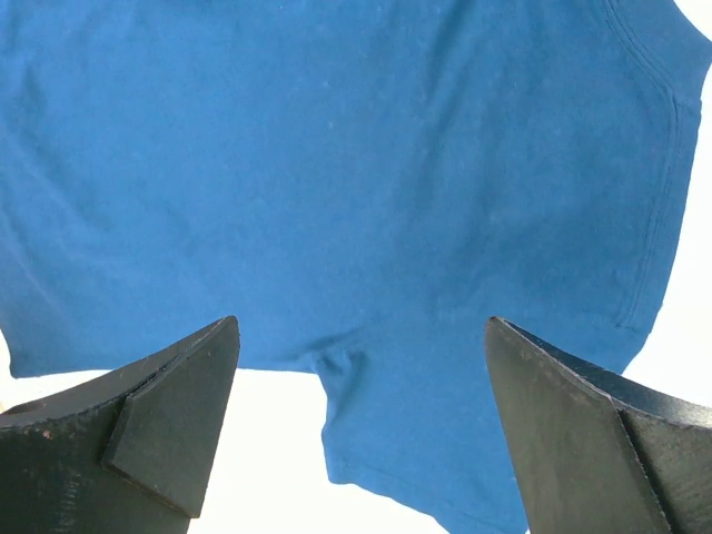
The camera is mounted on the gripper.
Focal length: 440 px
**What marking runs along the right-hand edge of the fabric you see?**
Lines of stitching

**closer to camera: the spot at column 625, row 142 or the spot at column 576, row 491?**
spot at column 576, row 491

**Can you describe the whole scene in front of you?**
A blue cloth item, which may be a garment, is spread over a bright white surface and runs out of view at the top. It is mostly flat, with some soft wrinkles and a small fold near the lower middle. My two dark gripper fingers reach in from the bottom left and bottom right.

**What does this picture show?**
A blue piece of fabric, possibly a garment, lies on a white surface beneath my two dark gripper fingers.

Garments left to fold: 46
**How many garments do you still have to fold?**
46 garments

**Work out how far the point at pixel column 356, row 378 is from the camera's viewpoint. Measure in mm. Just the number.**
325

